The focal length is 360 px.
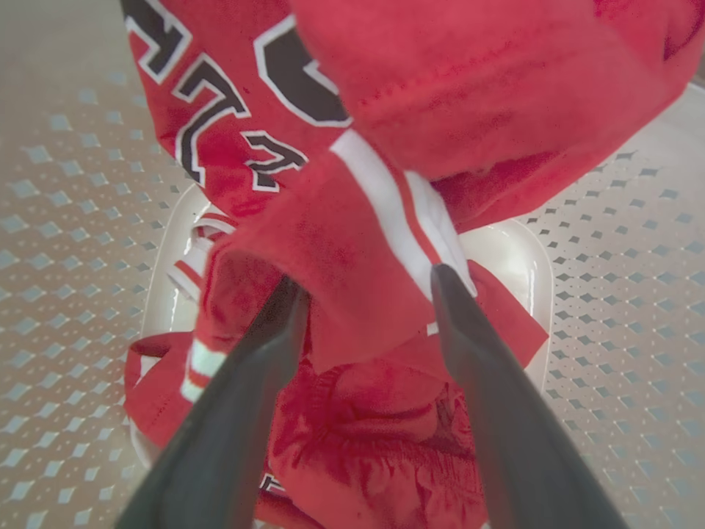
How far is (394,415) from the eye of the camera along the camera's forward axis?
195 mm

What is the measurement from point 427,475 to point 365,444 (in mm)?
34

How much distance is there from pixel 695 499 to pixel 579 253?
13.0 cm

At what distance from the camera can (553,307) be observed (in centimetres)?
23.4

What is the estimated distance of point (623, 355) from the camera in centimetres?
18.6

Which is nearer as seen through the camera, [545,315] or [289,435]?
[289,435]

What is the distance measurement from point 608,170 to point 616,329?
0.094 metres

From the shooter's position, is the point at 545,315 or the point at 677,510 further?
the point at 545,315

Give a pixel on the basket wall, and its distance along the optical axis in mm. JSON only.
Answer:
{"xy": [645, 294], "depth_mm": 175}

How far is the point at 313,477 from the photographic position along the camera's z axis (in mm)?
175

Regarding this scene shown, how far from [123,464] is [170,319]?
8.3cm

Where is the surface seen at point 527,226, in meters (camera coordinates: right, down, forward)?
(0.115, -0.025, 0.230)

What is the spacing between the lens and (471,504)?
0.178 m

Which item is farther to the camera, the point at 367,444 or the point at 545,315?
the point at 545,315

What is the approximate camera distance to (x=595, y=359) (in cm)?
20.3

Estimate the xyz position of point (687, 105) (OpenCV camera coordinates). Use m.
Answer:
(0.113, -0.054, 0.109)

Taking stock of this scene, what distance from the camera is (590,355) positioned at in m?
0.207

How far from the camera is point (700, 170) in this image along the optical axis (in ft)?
0.416

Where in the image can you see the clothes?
(499,87)
